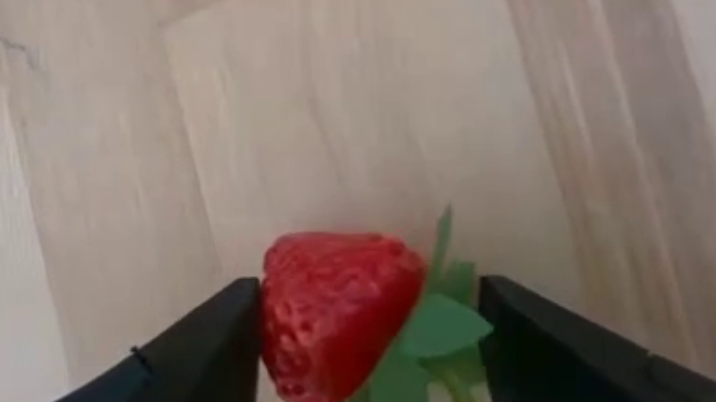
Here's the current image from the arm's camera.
[request] Find the depth of pixel [393, 247]. Report lengths in centimeters.
[reply] 10.0 centimetres.
[request] Between pixel [550, 258] and pixel [393, 247], what's the distance (centimeters)?
[reply] 2.9 centimetres.
[request] How distant is pixel [666, 343] from pixel [629, 199] (centimeters)?
[reply] 2.5 centimetres.
[request] Need depth of pixel [629, 199] from the camera. Report lengths in centimeters.
[reply] 10.5 centimetres.
[request] At what distance from the camera does pixel [133, 266] appear (centimeters)?
[reply] 13.3 centimetres.
[request] Checking: how far is pixel [101, 157] from my camera right now (centimeters)?
[reply] 13.5 centimetres.
[request] Which of the two, pixel [180, 68] or pixel [666, 343], is further from the camera?
[reply] Pixel [180, 68].
